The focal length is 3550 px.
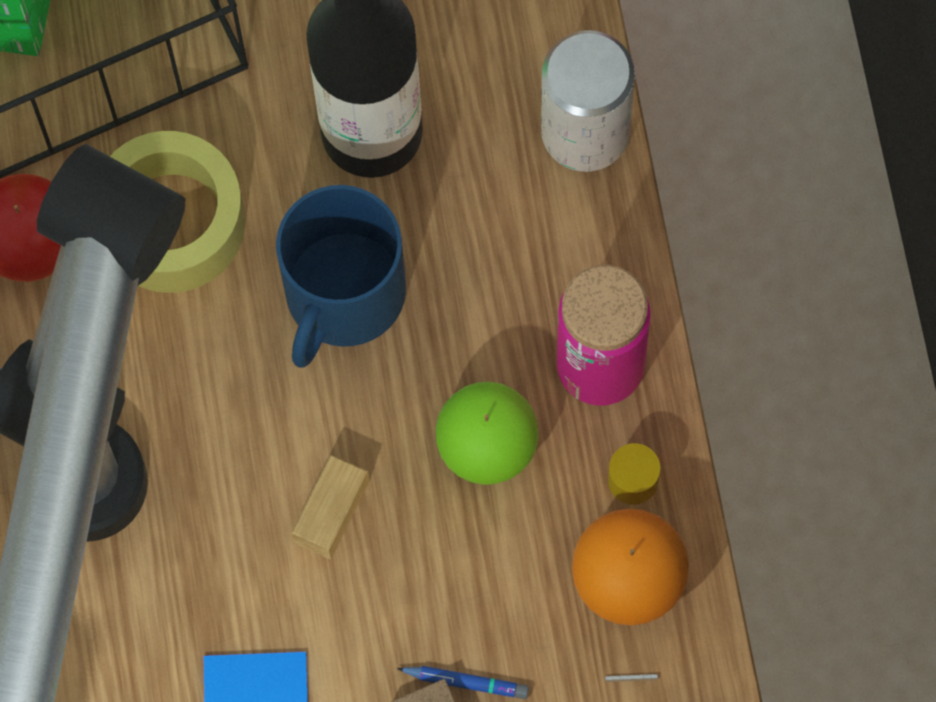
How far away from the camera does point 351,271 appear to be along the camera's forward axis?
8.567ft

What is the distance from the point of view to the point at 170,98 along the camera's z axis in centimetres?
265.2

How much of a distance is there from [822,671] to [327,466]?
0.79 meters

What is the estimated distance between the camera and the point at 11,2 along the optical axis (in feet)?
8.44

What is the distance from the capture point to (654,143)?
10.929 feet

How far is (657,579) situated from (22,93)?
0.61 metres

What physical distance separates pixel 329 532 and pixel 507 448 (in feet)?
0.46

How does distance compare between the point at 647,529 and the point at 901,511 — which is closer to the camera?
the point at 647,529

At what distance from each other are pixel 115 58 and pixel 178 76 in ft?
0.29

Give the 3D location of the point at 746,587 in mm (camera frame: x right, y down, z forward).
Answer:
(251, 213, 3203)

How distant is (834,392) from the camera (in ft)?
10.68

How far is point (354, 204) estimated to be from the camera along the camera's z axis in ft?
8.39

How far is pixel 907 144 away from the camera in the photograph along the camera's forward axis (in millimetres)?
3180

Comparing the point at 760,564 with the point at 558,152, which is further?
the point at 760,564

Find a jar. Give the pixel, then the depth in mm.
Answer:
[602,335], 2446 mm

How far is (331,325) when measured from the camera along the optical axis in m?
2.55

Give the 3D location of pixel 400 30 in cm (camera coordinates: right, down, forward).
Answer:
(-4.6, -22.1, 244.8)
